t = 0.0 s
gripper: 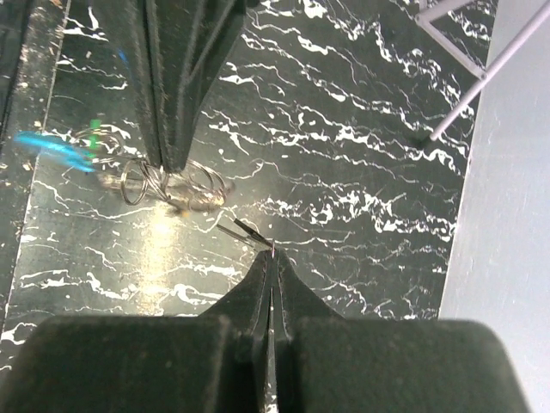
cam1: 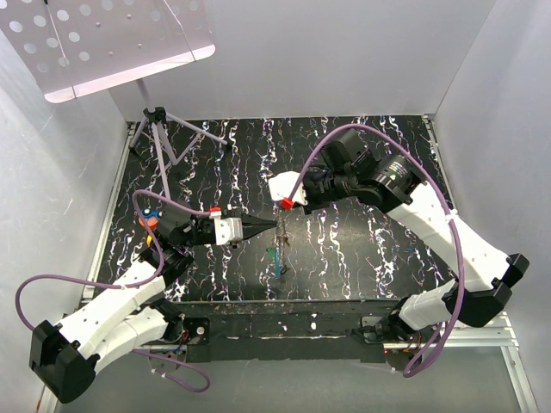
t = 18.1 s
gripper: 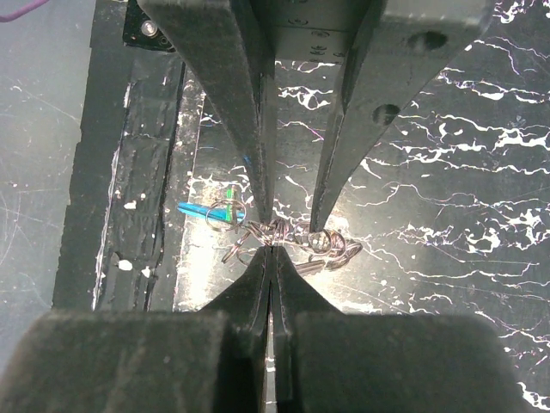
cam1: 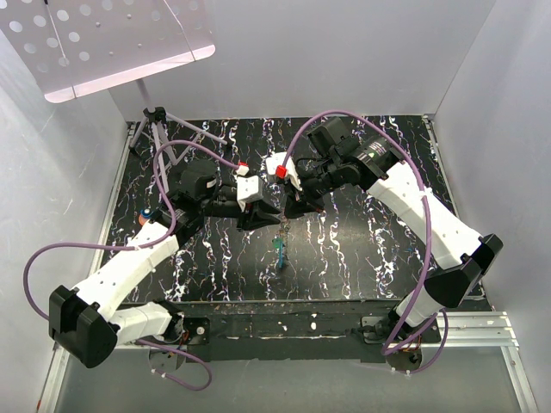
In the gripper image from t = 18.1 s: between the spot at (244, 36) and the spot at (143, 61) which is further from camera As for the spot at (244, 36) and the spot at (143, 61), the farther away is the spot at (143, 61).
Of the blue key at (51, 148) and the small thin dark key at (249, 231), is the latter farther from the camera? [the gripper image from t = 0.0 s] yes
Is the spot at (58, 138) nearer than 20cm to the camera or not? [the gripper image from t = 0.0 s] no
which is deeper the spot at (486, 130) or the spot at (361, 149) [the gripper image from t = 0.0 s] Of the spot at (486, 130) and the spot at (361, 149), the one with the larger depth is the spot at (486, 130).
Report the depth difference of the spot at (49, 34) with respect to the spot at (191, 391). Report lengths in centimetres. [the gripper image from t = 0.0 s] The distance from the camera to the spot at (49, 34) minus the distance to the spot at (191, 391) comes out to 33.0cm.
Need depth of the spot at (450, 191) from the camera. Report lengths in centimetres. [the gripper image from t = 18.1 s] The spot at (450, 191) is at a depth of 42.0cm.
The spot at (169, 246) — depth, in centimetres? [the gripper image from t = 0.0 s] The photo places the spot at (169, 246) at a depth of 42.6cm.
